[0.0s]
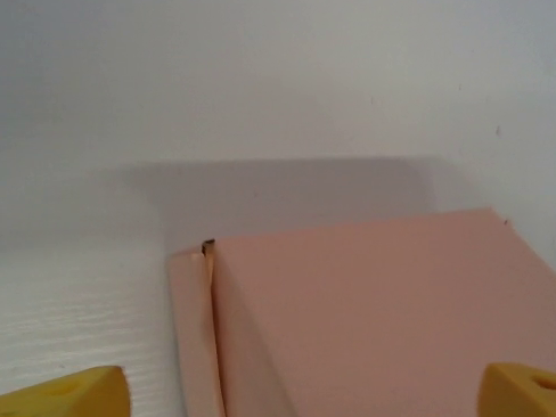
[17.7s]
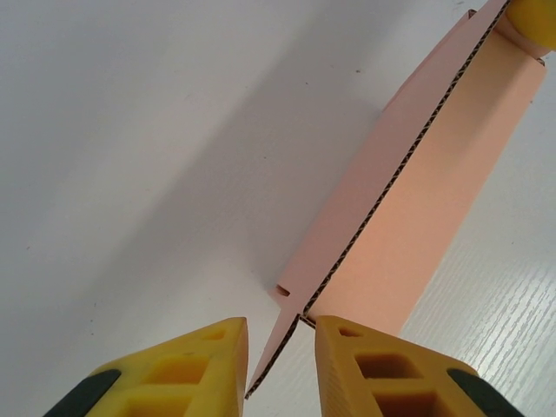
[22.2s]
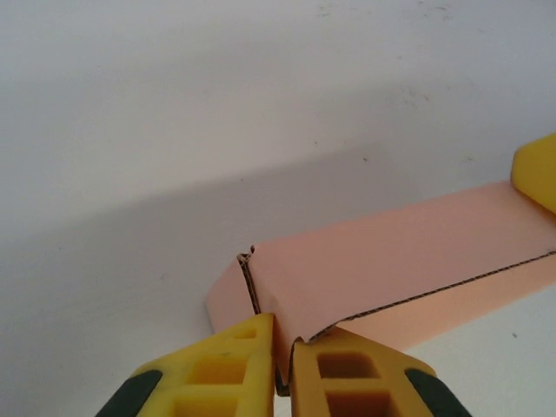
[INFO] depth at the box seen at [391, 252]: 10.6 cm
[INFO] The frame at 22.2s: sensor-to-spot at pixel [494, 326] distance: 22.7 cm
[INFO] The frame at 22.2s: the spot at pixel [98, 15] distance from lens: 25.9 cm
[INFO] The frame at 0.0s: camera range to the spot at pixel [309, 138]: 20.5 cm
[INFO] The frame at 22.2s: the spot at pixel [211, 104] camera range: 25.1 cm
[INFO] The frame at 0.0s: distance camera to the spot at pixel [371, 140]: 22.3 cm
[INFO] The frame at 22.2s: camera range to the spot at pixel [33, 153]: 20.3 cm
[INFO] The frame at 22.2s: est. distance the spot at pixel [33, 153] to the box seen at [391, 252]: 21.1 cm
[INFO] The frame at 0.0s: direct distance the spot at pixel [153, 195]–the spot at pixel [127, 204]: 1.0 cm
